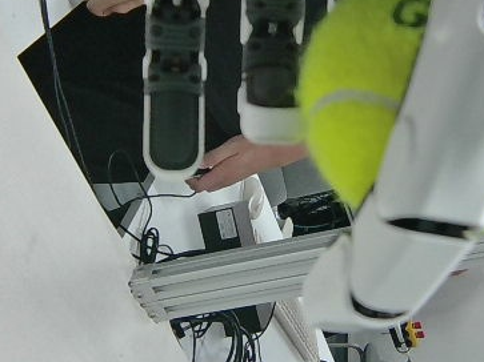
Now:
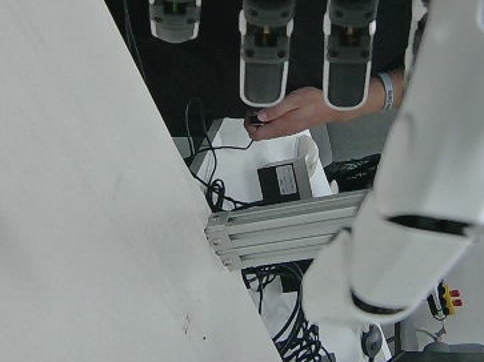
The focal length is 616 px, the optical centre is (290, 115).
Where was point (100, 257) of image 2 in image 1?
[10, 319]
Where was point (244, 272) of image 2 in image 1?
[174, 322]
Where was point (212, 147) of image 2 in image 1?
[148, 195]
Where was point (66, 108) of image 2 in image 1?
out of view
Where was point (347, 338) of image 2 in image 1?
out of view
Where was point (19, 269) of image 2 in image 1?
out of view
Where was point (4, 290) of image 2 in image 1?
out of view
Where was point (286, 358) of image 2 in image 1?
out of view
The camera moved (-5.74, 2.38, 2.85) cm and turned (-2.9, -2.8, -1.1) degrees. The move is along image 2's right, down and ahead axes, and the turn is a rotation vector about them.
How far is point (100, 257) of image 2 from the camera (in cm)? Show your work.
In image 1: (10, 319)
Lens distortion: small
Corrected for the turn = (10, 319) rotated by (2.9, 2.8, 1.1) degrees = (46, 276)
Disparity in x = 46 - 100 = -54 px
Pixels from centre = 46 - 290 = -244 px
Depth = (focal length * move right - pixels from centre * move ahead) / disparity = (616 * (-5.74) - (-244) * 2.85) / (-54) = (-3535.84 - (-695.4)) / (-54) = -2840.44 / (-54) = 52.6 cm
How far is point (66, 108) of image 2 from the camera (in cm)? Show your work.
In image 1: out of view, so can't triangulate
Depth ~ 51.0 cm
